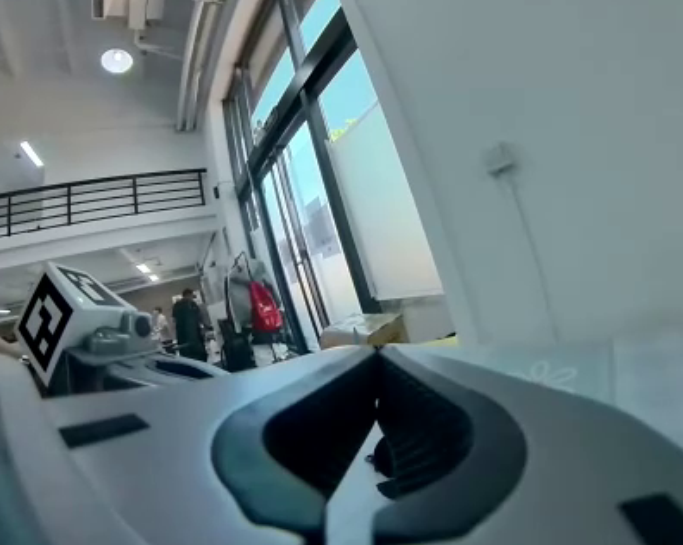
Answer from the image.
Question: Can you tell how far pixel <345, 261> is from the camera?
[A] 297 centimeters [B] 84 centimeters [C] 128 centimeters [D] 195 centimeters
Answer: [D]

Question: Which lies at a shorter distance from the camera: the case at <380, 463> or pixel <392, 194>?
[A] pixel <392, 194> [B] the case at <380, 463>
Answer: [B]

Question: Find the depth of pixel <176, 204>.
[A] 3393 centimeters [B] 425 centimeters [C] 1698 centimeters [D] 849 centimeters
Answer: [B]

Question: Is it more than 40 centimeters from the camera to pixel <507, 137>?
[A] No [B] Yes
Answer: [B]

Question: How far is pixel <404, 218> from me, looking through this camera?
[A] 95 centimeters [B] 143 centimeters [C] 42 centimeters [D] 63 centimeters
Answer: [B]

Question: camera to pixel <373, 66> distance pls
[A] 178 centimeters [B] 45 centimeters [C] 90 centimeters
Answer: [C]

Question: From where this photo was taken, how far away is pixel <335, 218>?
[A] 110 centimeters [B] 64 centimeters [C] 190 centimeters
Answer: [C]

